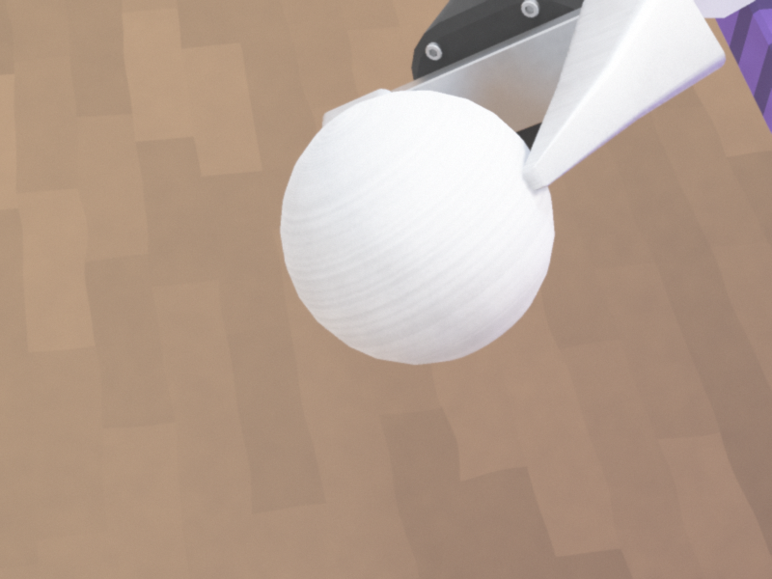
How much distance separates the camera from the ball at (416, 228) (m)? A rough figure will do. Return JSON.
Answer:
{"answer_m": 0.36}
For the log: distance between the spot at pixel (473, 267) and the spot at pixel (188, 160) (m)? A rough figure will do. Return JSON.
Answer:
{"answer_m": 1.26}
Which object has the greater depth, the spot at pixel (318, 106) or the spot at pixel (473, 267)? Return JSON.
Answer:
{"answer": "spot at pixel (318, 106)"}
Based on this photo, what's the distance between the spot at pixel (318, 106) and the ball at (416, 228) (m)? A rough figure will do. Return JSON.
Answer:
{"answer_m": 1.31}
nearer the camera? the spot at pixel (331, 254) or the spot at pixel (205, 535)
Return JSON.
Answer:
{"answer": "spot at pixel (331, 254)"}
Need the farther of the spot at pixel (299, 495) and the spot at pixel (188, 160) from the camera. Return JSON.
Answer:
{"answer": "spot at pixel (188, 160)"}
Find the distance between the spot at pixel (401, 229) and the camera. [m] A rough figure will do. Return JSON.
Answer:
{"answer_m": 0.36}
